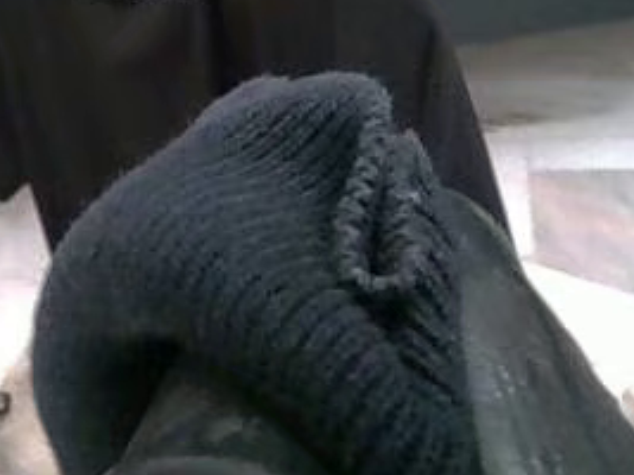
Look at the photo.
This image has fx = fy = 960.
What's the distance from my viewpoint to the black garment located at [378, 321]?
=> 6.4cm
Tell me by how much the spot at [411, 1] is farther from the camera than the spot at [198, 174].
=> 35.4cm
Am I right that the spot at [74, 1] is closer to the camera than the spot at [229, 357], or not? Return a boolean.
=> False
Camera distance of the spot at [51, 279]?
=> 7.5cm
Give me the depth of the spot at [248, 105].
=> 7.5cm
